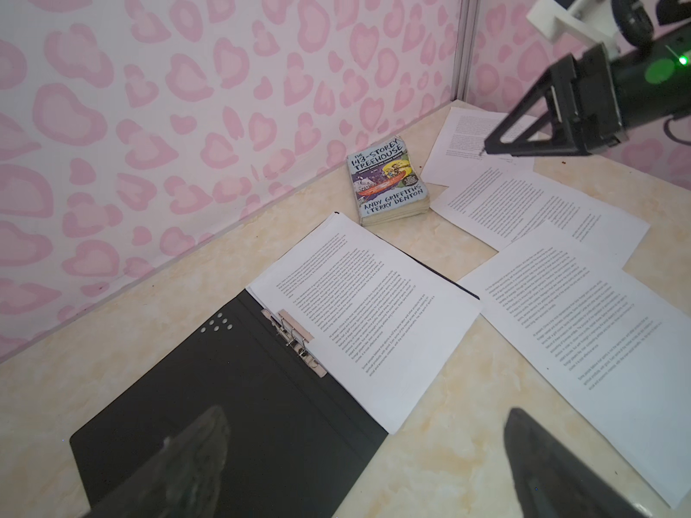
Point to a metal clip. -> 292,341
